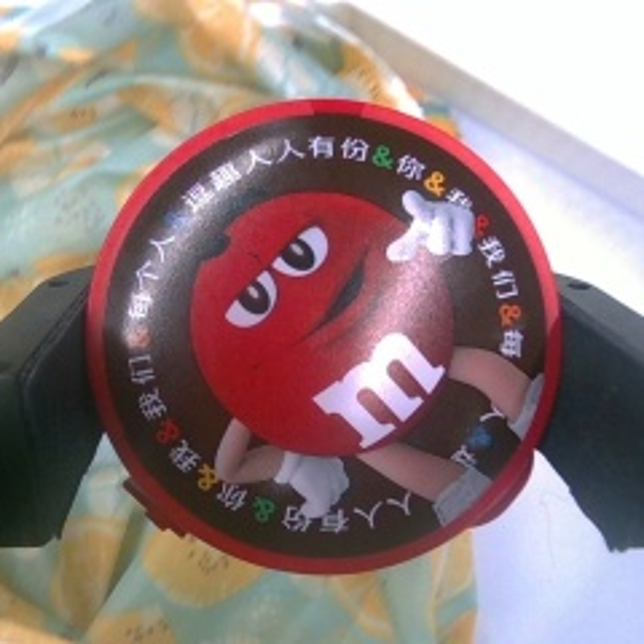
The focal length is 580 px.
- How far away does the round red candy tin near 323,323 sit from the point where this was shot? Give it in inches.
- ~3.4 in
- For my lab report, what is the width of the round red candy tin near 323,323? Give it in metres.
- ~0.071 m
